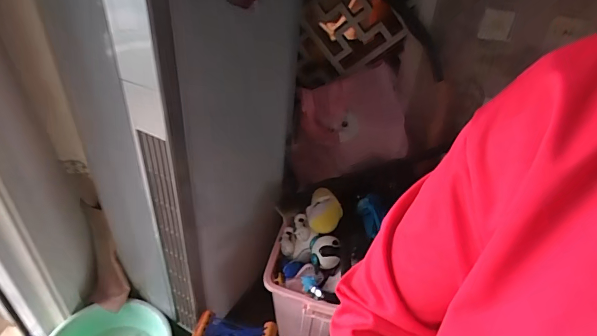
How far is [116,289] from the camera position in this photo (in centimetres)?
117.7

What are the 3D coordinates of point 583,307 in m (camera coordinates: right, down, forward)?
(0.133, 0.065, 0.181)

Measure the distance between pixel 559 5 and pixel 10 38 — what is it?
1.348 meters

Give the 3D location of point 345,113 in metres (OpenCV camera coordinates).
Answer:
(0.138, -0.162, 1.149)

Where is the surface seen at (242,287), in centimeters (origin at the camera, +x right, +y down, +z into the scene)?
(-16.8, 36.1, 117.1)

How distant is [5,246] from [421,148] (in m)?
1.182

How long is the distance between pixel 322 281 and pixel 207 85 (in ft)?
2.238

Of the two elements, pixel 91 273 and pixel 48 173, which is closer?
pixel 48 173

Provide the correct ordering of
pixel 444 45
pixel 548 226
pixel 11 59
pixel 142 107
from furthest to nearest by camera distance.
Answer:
pixel 444 45
pixel 11 59
pixel 142 107
pixel 548 226

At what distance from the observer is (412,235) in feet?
0.967

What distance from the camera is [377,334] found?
0.996 ft

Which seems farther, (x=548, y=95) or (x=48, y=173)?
(x=48, y=173)

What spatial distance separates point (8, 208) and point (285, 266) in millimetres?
695

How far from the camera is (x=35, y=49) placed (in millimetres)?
811

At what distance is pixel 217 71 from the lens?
113.2 centimetres

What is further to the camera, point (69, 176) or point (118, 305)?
point (118, 305)

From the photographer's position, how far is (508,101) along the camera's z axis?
0.762 ft

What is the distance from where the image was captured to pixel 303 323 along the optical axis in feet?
3.809

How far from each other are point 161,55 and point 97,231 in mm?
692

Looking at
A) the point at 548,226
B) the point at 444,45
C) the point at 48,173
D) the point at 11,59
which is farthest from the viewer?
the point at 444,45

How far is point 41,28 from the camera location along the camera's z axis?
2.523 ft

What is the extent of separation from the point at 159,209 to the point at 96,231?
39.4 cm

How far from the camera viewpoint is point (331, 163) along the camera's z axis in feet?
4.187
